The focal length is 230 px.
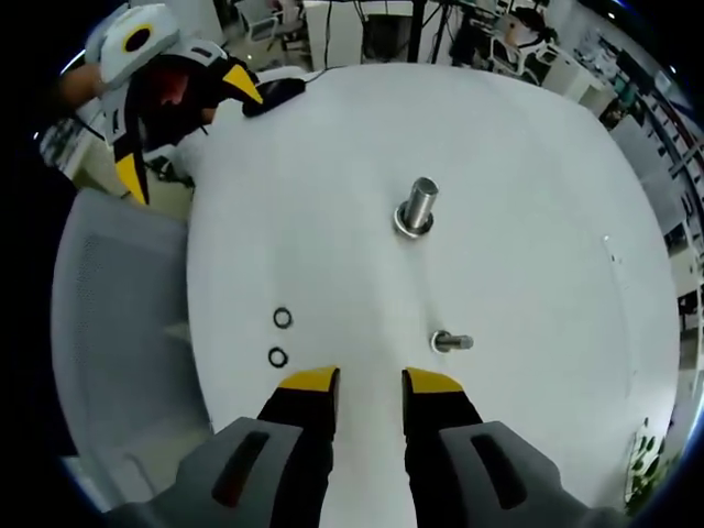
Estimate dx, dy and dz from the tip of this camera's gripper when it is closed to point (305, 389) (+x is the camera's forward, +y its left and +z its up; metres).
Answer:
(-0.044, 0.025, 0.014)

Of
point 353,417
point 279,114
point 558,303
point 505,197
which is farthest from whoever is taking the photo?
point 279,114

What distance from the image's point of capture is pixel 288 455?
0.042m

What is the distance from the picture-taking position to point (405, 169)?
0.237 metres

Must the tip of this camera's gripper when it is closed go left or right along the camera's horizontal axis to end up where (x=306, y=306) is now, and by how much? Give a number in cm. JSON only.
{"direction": "left", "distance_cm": 5.0}

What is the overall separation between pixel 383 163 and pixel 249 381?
26.1 centimetres

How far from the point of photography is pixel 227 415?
0.167m

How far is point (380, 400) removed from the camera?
0.173 m

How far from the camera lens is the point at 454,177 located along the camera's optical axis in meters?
0.235

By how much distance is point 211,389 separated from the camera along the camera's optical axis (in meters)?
0.174

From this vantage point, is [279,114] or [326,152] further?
[279,114]

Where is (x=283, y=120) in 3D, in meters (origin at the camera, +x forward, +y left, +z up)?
(0.271, 0.108, 0.210)

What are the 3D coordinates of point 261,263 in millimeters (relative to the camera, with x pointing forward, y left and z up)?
(210, 94, 5)

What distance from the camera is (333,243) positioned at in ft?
0.700

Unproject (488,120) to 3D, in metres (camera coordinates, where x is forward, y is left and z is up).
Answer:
(0.272, -0.204, 0.233)

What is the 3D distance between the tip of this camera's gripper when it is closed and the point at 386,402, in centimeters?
7.1

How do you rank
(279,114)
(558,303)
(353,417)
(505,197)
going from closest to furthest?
(353,417) → (558,303) → (505,197) → (279,114)

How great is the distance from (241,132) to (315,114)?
11.3 centimetres

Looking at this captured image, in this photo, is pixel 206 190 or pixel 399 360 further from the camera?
pixel 206 190

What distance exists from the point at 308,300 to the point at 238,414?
134 millimetres

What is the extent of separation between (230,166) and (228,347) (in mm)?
220

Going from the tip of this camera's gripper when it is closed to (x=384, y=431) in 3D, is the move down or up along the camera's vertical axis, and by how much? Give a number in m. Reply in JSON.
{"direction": "down", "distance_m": 0.078}

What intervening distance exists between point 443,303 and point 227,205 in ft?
0.824

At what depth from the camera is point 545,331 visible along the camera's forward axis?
0.596ft

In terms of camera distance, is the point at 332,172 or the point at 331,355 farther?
the point at 332,172

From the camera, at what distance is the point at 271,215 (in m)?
0.225

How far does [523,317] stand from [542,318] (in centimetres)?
3.0
